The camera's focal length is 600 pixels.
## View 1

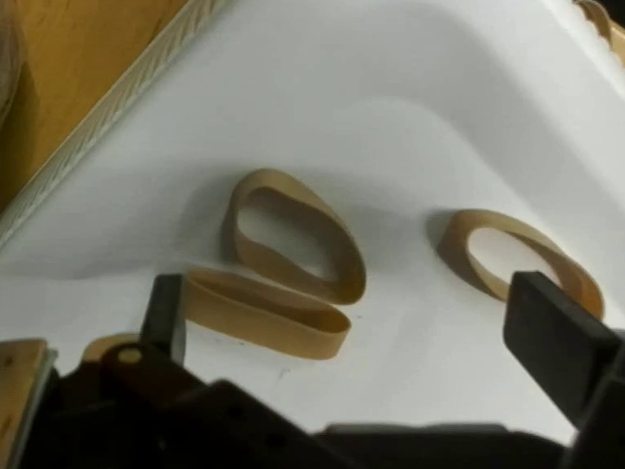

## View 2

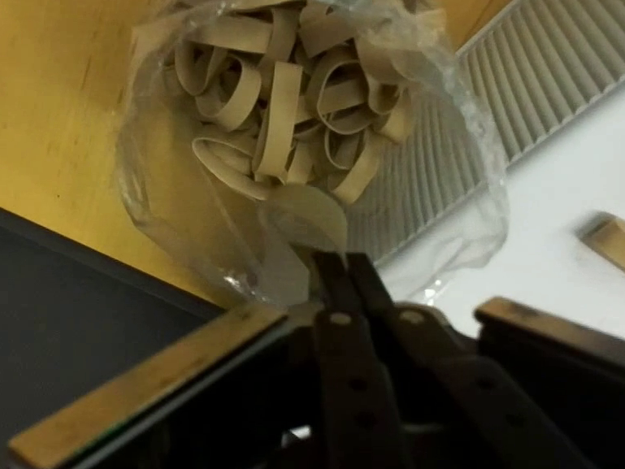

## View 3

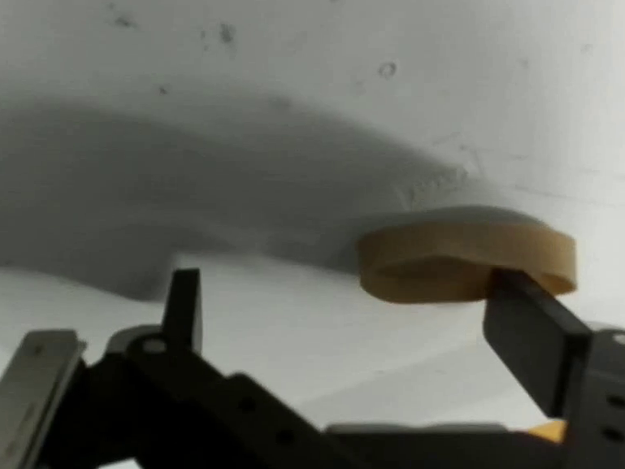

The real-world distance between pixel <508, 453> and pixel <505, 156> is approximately 85 millimetres.
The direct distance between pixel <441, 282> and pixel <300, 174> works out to 50 millimetres.
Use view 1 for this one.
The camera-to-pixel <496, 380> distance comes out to 224 millimetres.
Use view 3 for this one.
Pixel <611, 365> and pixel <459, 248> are 55 millimetres apart.
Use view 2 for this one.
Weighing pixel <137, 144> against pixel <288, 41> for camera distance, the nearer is pixel <137, 144>.
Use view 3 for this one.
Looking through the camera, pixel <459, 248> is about 162 millimetres away.
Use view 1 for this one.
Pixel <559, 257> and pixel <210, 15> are 132 millimetres apart.
